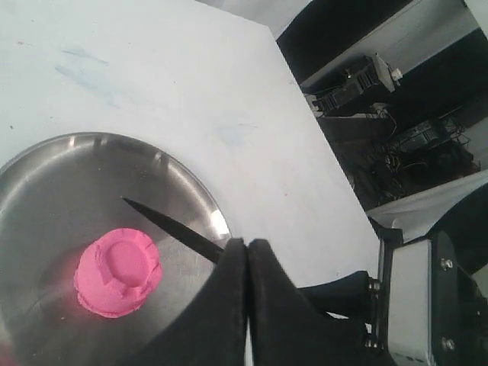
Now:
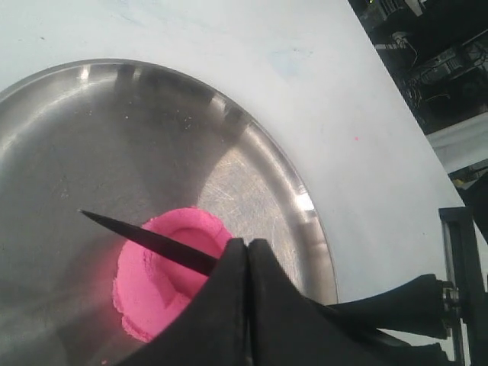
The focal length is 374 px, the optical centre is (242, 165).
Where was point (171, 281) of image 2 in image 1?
[111, 271]
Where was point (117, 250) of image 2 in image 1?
[80, 253]
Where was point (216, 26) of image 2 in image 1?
[177, 108]
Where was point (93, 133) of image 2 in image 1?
[75, 178]
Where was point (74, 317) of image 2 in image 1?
[48, 289]
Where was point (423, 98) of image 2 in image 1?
[402, 165]
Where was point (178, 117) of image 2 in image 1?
[136, 170]
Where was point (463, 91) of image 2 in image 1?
[439, 161]
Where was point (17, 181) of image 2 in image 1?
[24, 204]
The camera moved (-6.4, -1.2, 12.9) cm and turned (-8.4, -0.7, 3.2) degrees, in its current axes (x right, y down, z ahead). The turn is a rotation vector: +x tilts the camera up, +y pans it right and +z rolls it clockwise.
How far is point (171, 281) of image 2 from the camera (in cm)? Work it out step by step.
Match in image 1: (111, 271)
Lens distortion: small
Corrected for the turn = (111, 271) rotated by (8.4, 0.7, -3.2) degrees = (124, 220)
Shift in y = 220 - 281 = -61 px
Pixels from centre = 220 - 165 = 55 px
Depth = (focal length * move down - pixels from centre * move ahead) / shift = (374 * (-1.2) - 55 * 12.9) / (-61) = (-448.8 - 709.5) / (-61) = -1158.3 / (-61) = 19.0 cm
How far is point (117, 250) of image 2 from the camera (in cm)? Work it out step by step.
Match in image 1: (80, 253)
Lens distortion: small
Corrected for the turn = (80, 253) rotated by (8.4, 0.7, -3.2) degrees = (93, 205)
Shift in y = 205 - 250 = -45 px
Pixels from centre = 205 - 165 = 40 px
Depth = (focal length * move down - pixels from centre * move ahead) / shift = (374 * (-1.2) - 40 * 12.9) / (-45) = (-448.8 - 516) / (-45) = -964.8 / (-45) = 21.4 cm
